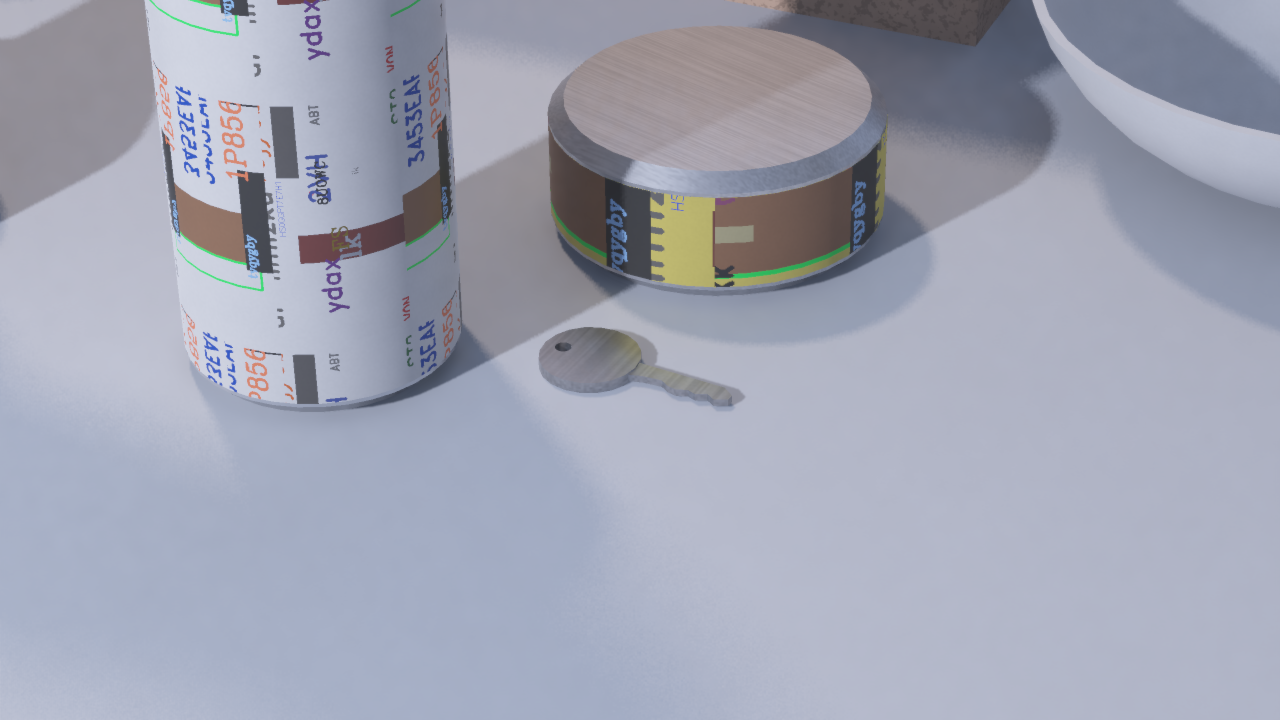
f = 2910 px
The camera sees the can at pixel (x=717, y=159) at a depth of 27.5 inches.
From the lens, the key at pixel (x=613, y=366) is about 26.8 inches away.
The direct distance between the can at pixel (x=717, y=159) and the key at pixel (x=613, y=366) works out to 2.3 inches.
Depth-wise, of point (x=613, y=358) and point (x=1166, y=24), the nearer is point (x=613, y=358).
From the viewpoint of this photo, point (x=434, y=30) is 25.1 inches away.
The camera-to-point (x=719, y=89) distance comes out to 28.6 inches.
